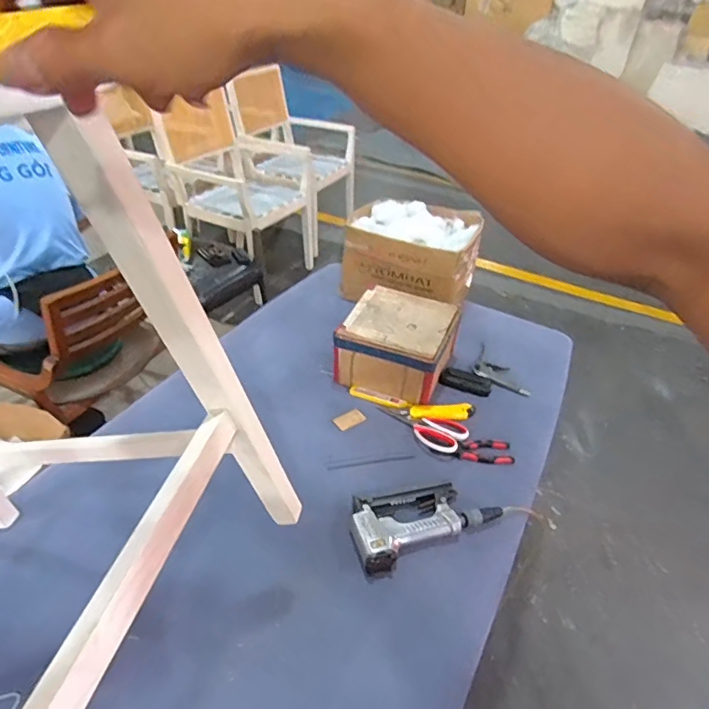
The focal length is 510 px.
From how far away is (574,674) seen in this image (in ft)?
4.56

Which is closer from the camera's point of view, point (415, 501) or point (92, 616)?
point (92, 616)

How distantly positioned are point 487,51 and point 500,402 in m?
0.95

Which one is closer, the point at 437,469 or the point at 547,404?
the point at 437,469

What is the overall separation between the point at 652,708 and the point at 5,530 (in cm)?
165.2

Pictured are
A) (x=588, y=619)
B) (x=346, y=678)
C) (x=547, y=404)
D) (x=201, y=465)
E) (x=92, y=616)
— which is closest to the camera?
(x=92, y=616)

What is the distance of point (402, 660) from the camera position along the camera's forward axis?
690 mm

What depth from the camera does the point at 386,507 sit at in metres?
0.84

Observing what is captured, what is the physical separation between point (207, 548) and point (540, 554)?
129.6 cm

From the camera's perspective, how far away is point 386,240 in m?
1.26

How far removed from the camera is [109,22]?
207mm

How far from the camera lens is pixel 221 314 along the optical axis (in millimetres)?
2774

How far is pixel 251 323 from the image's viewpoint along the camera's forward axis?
124.2 cm

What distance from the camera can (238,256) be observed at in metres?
2.24

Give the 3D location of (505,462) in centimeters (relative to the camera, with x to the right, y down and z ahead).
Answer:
(29.1, 21.1, 96.7)

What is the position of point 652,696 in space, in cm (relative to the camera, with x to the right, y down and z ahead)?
(84.4, 97.1, 135.1)

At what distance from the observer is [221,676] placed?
0.63 m

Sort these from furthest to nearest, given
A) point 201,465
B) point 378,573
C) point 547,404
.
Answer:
point 547,404 → point 378,573 → point 201,465

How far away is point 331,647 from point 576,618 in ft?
3.87

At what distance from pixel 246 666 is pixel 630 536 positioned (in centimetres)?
160.2

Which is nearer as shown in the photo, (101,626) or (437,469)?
(101,626)

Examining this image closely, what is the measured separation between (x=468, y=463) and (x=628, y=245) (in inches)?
29.04

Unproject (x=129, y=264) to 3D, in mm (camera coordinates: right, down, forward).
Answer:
(-199, -77, 466)
